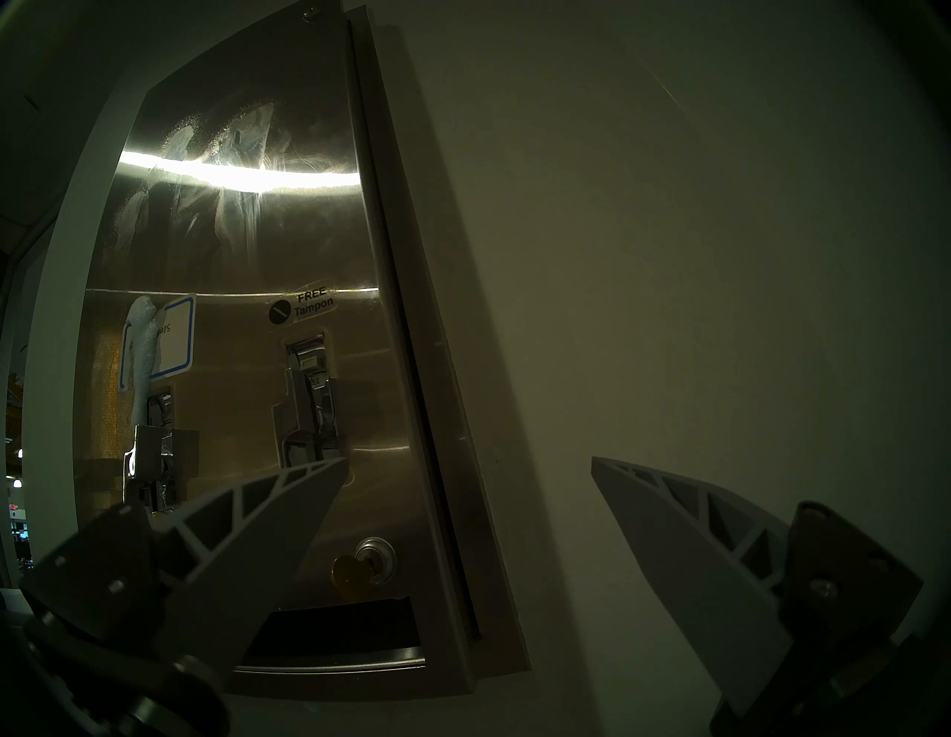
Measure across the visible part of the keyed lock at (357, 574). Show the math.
Actual span ≈ 3.1 cm
Endpoints: (336, 589), (393, 550)
Span in pixels = sqrt((393 - 336)^2 + (589 - 550)^2) = 69 px
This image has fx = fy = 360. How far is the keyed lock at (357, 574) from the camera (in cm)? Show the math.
Depth = focal length * actual span / span in pixels = 360 * 3.1 / 69 = 16.2 cm
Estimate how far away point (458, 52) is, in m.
0.335
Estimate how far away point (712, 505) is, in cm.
7.1
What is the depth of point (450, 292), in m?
0.266
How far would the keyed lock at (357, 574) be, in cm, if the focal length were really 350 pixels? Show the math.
Depth = focal length * actual span / span in pixels = 350 * 3.1 / 69 = 15.7 cm
